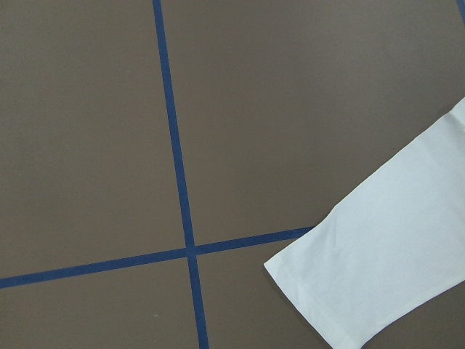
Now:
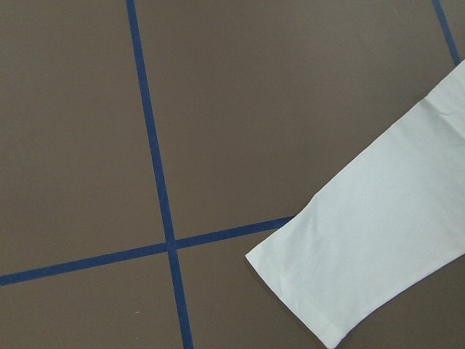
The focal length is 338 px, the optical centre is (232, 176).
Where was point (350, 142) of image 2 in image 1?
[372, 154]
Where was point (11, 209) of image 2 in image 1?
[36, 209]
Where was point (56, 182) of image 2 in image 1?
[80, 185]
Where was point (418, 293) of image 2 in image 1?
[434, 308]
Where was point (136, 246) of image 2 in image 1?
[156, 250]
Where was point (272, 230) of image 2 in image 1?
[290, 240]
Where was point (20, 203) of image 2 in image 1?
[45, 204]
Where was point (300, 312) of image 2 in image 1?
[316, 322]
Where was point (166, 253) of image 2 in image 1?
[186, 258]
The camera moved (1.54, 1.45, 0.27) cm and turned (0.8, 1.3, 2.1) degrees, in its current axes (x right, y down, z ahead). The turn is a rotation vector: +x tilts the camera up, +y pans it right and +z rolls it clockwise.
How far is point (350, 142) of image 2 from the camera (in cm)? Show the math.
Match in image 1: (372, 154)
Lens distortion: small
Corrected for the turn = (372, 154) rotated by (-0.8, -1.3, -2.1) degrees = (362, 154)
Parallax in x = 362 − 350 = 12 px
Pixels from centre = 362 − 232 = 130 px
Depth = (focal length × move right − pixels from centre × move ahead) ÷ parallax = (338 × 1.54 − 130 × 0.27) ÷ 12 = (520.52 − 35.1) ÷ 12 = 485.42 ÷ 12 = 40.5 cm
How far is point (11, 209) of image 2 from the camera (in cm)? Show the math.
Match in image 1: (36, 209)
Lens distortion: small
Corrected for the turn = (36, 209) rotated by (-0.8, -1.3, -2.1) degrees = (27, 222)
Parallax in x = 27 − 11 = 16 px
Pixels from centre = 27 − 232 = -205 px
Depth = (focal length × move right − pixels from centre × move ahead) ÷ parallax = (338 × 1.54 − (-205) × 0.27) ÷ 16 = (520.52 − (-55.35)) ÷ 16 = 575.87 ÷ 16 = 36.0 cm
